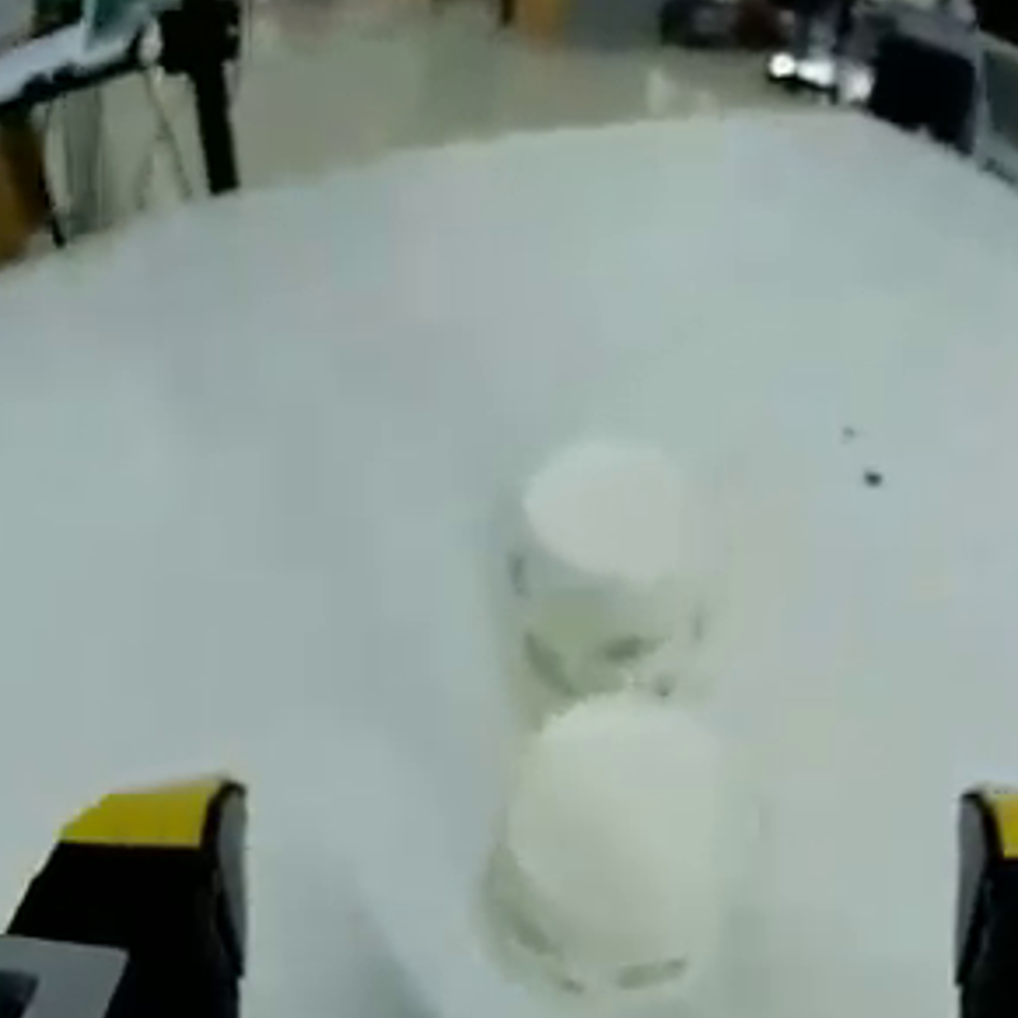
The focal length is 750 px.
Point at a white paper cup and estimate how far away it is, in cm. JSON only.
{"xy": [606, 561], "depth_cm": 18.2}
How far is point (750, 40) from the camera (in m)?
4.732
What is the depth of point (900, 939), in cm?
18.1
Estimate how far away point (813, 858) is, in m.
0.203
